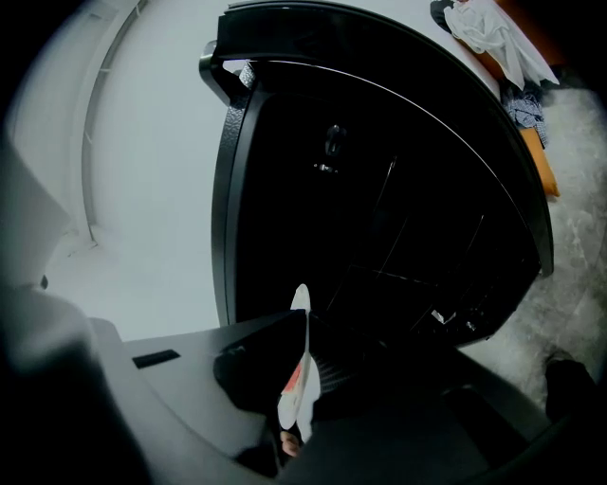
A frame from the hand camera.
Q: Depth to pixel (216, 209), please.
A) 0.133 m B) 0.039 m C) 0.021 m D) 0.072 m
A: A)
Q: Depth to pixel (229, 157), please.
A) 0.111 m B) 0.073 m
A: A)
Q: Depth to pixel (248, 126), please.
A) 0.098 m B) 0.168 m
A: A)
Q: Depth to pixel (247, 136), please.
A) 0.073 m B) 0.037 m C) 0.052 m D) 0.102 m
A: D)
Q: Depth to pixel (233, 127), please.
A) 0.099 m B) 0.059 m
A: A)
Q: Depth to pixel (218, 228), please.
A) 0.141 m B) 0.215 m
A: A)
